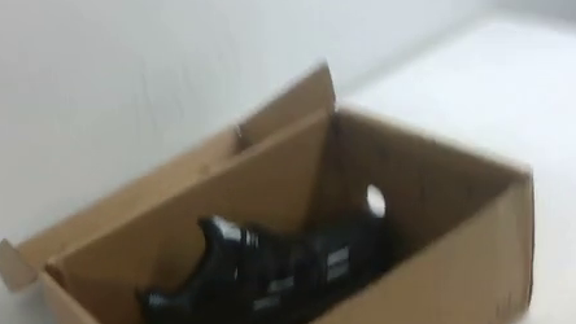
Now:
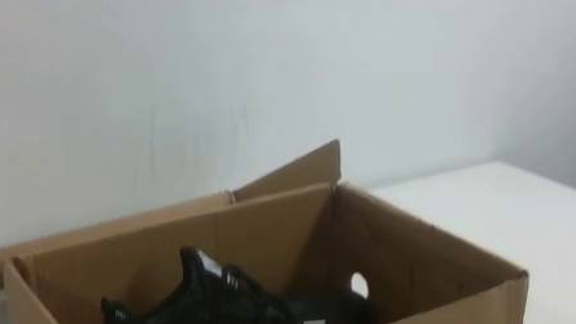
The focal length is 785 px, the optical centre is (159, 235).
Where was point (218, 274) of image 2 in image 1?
[237, 237]
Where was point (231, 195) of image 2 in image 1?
[237, 129]
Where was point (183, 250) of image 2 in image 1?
[200, 221]
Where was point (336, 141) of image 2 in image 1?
[324, 65]
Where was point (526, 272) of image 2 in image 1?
[528, 175]
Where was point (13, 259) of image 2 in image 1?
[45, 267]
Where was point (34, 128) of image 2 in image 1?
[31, 116]
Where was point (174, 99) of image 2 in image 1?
[158, 50]
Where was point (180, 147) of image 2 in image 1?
[176, 94]
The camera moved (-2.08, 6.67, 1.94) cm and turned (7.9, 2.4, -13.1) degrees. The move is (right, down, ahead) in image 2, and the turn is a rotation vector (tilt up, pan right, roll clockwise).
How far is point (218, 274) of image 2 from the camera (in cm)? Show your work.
Same point in image 1: (237, 237)
Lens distortion: small
Corrected for the turn = (237, 237) rotated by (-7.9, -2.4, 13.1) degrees = (190, 359)
Disparity in y = 359 − 274 = 85 px
Pixels from centre = 359 − 235 = 124 px
Depth = (focal length × move down − pixels from centre × move ahead) / disparity = (785 × 6.67 − 124 × 1.94) / 85 = (5235.95 − 240.56) / 85 = 4995.39 / 85 = 58.8 cm
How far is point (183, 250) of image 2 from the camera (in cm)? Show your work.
Same point in image 1: (200, 221)
Lens distortion: small
Corrected for the turn = (200, 221) rotated by (-7.9, -2.4, 13.1) degrees = (157, 335)
Disparity in y = 335 − 250 = 85 px
Pixels from centre = 335 − 235 = 100 px
Depth = (focal length × move down − pixels from centre × move ahead) / disparity = (785 × 6.67 − 100 × 1.94) / 85 = (5235.95 − 194) / 85 = 5041.95 / 85 = 59.3 cm
